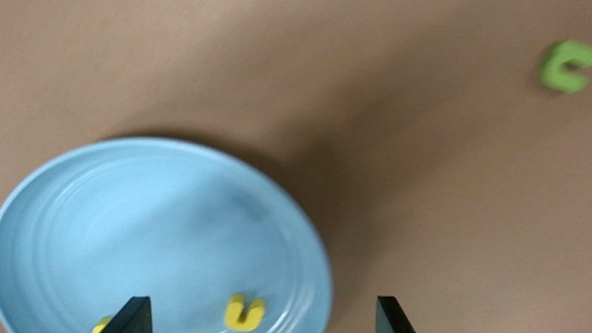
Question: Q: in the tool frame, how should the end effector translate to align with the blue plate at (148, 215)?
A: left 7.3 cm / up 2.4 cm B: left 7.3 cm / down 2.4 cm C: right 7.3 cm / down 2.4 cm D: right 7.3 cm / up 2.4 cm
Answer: A

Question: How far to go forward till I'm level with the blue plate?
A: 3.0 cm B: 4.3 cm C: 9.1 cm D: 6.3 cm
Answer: D

